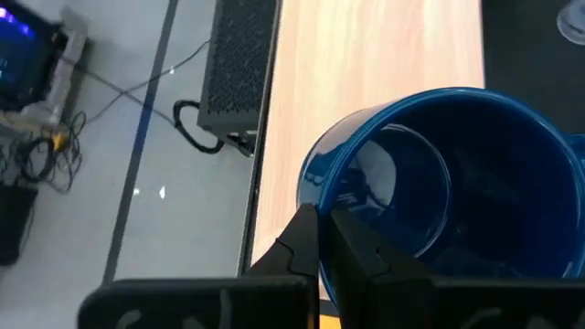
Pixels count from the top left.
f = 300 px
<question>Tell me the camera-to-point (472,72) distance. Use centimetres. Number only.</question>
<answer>25.8</answer>
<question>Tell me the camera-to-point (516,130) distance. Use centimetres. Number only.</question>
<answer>12.0</answer>
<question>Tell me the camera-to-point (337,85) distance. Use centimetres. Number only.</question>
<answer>28.6</answer>
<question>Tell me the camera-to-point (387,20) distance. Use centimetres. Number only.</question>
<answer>29.5</answer>
